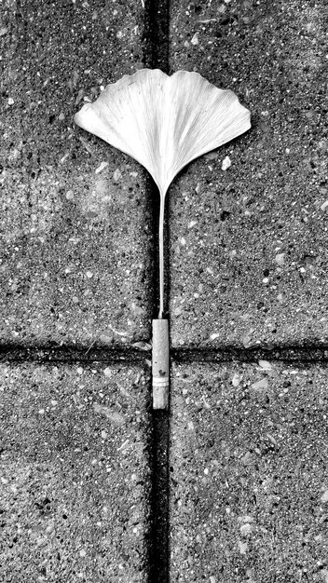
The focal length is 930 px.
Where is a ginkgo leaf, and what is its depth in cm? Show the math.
Pixel: (164, 125)
Endpoints: (78, 125), (250, 123)
Size in pixels = √((250 − 78)² + (125 − 123)²) = 172 px
Actual size ≈ 7.6 cm
Distance from the camera = focal length × actual size ÷ size in pixels = 930 × 7.6 ÷ 172 = 41.1 cm
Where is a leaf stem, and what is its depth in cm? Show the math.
Pixel: (161, 254)
Endpoints: (160, 318), (161, 192)
Size in pixels = √((161 − 160)² + (318 − 192)²) = 126 px
Actual size ≈ 5.7 cm
Distance from the camera = focal length × actual size ÷ size in pixels = 930 × 5.7 ÷ 126 = 42.1 cm
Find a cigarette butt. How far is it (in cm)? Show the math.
Pixel: (160, 363)
Endpoints: (160, 319), (160, 408)
Size in pixels = 408 − 319 = 89 px
Actual size ≈ 4.0 cm
Distance from the camera = focal length × actual size ÷ size in pixels = 930 × 4.0 ÷ 89 = 41.8 cm
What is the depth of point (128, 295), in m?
0.421
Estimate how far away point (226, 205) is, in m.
0.418
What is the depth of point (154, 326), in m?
0.415
